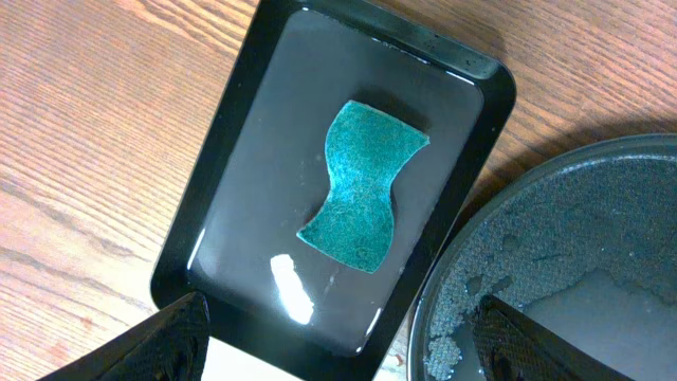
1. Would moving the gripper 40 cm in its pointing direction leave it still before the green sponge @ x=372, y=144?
No.
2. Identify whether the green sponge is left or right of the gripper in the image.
Right.
